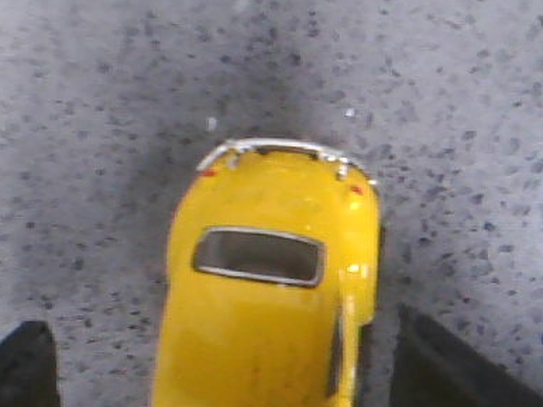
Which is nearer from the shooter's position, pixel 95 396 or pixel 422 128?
pixel 422 128

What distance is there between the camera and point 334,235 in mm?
136

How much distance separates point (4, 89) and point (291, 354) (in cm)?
10.7

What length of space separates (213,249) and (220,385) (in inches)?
1.03

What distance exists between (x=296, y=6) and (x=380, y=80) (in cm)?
2.6

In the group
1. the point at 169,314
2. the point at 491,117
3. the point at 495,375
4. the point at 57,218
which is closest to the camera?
the point at 495,375

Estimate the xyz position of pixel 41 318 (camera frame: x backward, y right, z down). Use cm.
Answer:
(-18.2, -6.1, 3.1)

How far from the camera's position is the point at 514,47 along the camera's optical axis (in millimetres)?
156

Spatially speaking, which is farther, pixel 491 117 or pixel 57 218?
pixel 57 218

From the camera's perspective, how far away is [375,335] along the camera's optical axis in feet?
0.542

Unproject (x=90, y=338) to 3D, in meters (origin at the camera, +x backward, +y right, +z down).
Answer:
(-0.180, -0.047, 0.036)

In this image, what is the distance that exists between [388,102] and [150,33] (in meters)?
0.061

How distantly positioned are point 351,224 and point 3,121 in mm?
100

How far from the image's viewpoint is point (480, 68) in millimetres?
157

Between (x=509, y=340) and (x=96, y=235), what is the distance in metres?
0.102

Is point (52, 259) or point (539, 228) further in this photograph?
point (52, 259)

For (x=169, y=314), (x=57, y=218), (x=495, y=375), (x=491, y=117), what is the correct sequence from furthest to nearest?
1. (x=57, y=218)
2. (x=491, y=117)
3. (x=169, y=314)
4. (x=495, y=375)

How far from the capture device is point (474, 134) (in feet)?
0.520

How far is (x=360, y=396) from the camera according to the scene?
16.5 cm

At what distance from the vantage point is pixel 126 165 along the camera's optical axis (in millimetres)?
175

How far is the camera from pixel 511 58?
6.14 inches

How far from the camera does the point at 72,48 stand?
0.176 meters

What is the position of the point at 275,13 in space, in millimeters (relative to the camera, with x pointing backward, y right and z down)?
(-165, 1, -45)
